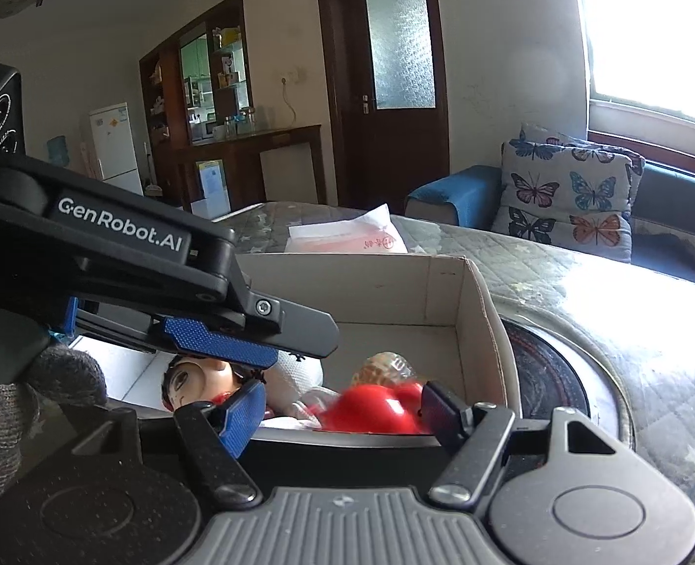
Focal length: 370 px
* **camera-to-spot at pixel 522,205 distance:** 1.396 meters
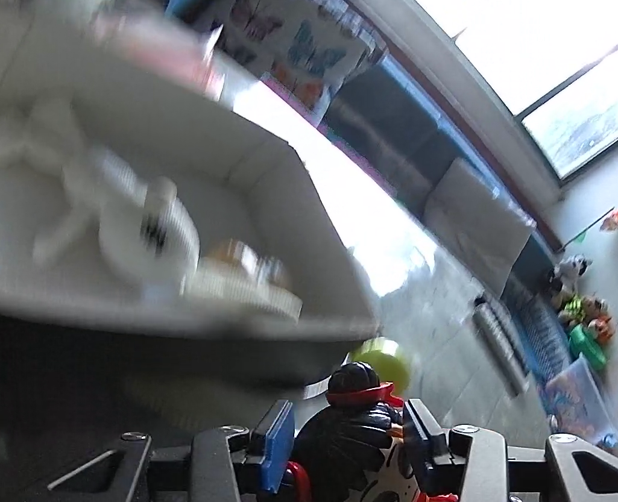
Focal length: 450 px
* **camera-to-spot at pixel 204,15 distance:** 1.433 meters
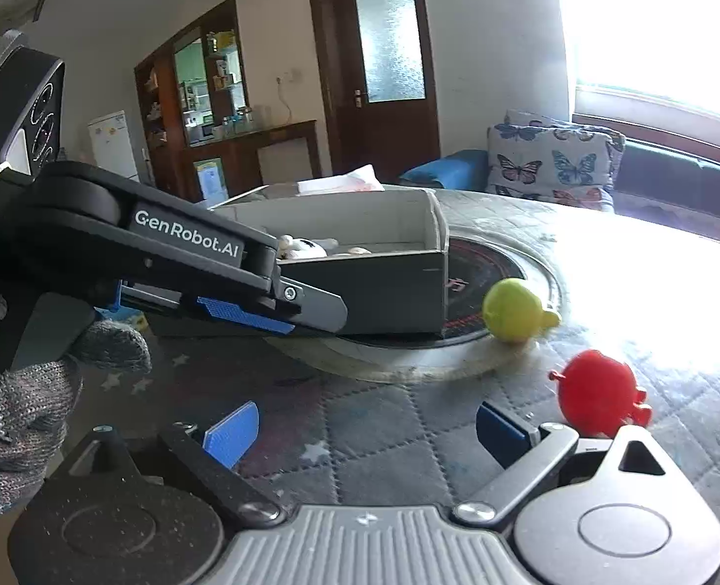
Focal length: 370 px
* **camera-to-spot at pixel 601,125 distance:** 1.704 meters
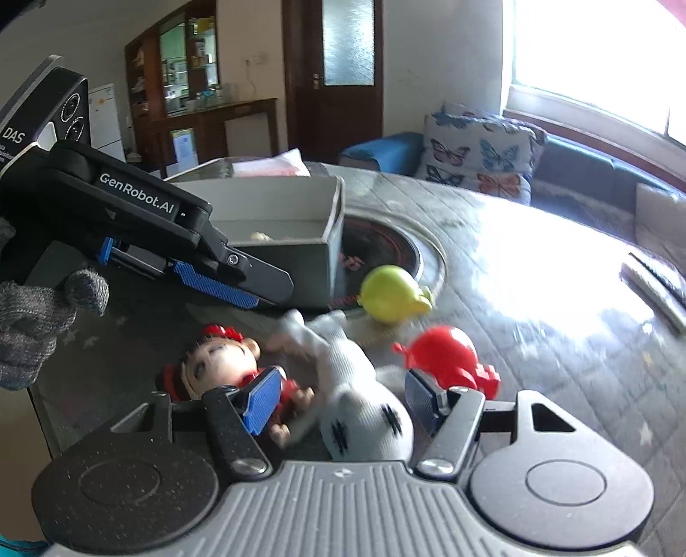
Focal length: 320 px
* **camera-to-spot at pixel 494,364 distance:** 0.270 meters
